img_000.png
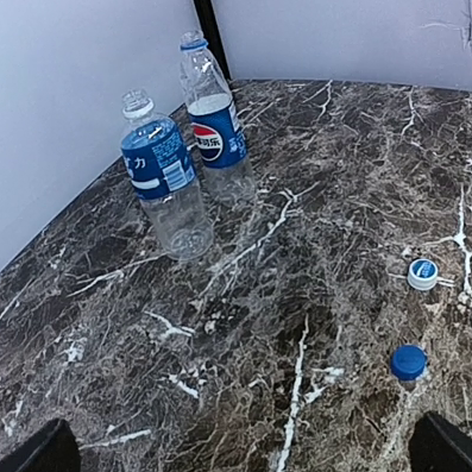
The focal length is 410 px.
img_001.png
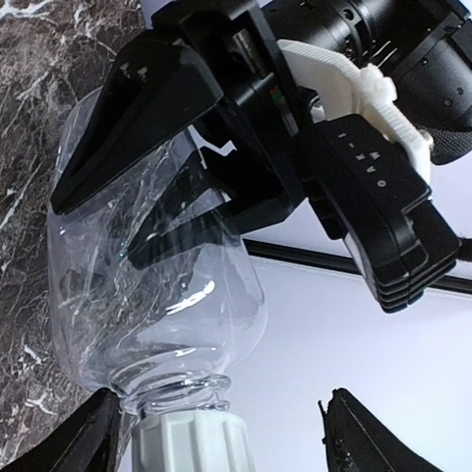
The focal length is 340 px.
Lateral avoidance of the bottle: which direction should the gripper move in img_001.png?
Right
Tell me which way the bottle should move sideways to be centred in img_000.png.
Right
